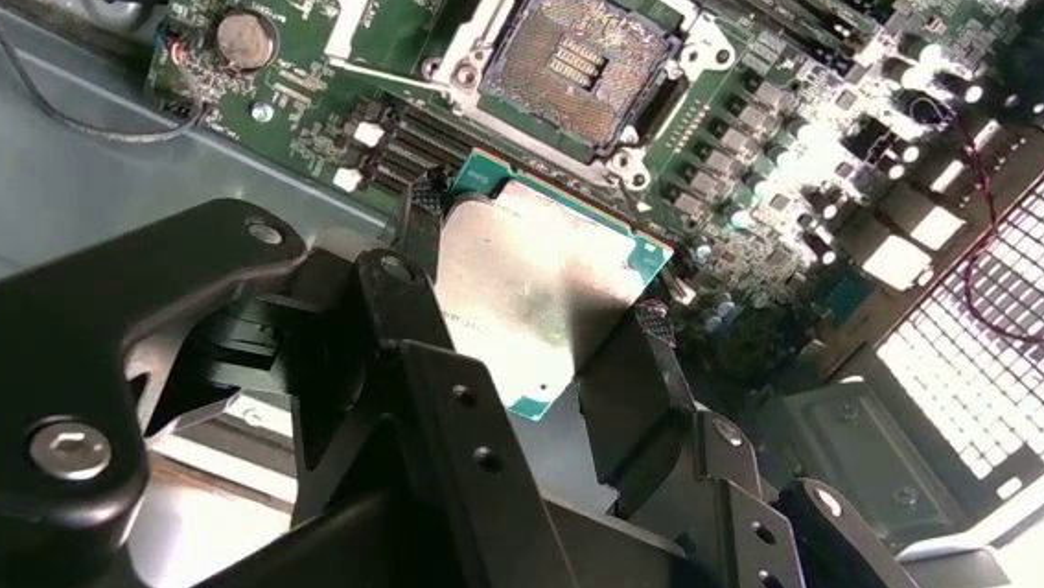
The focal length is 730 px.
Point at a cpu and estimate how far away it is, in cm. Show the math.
Location: (549, 277)
Endpoints: (447, 213), (600, 338)
Apparent span = √((600 − 447)² + (338 − 213)²) = 198 px
Actual span ≈ 4.2 cm
Distance = focal length × actual span ÷ apparent span = 730 × 4.2 ÷ 198 = 15.5 cm
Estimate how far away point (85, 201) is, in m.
0.22
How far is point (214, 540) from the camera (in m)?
0.42
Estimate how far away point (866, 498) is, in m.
0.25
